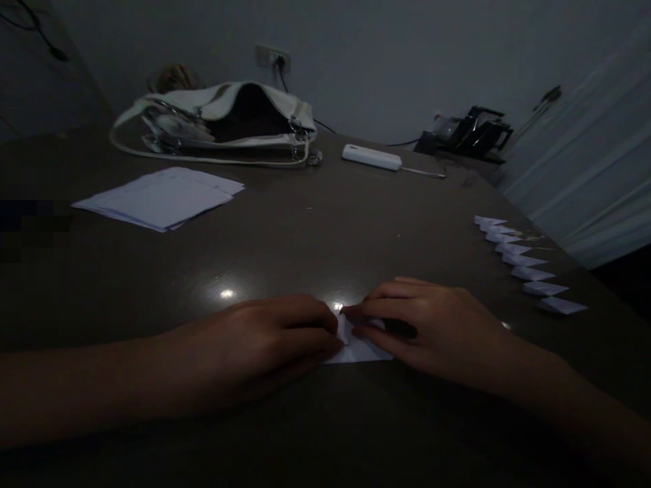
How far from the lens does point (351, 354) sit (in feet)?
0.56

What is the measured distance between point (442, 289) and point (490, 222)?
0.35m

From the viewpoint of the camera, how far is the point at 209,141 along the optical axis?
0.39 metres

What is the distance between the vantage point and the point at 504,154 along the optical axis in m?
1.14

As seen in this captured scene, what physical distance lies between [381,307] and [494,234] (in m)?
0.33

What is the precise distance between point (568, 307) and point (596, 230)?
928 millimetres

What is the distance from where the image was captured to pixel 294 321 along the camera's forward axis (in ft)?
0.44

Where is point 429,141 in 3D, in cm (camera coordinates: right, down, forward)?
(57.5, -74.7, 115.0)

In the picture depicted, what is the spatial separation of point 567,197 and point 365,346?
1294 millimetres

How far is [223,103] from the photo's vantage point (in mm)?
415

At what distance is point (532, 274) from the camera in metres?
0.28

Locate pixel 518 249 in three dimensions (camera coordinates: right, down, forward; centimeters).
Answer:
(31.2, 1.1, 32.2)

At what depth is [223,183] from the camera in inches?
13.23

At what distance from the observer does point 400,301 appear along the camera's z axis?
0.480 ft

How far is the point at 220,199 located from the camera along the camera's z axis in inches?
11.88

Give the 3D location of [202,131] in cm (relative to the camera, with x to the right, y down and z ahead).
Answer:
(-19.7, -24.4, 37.4)
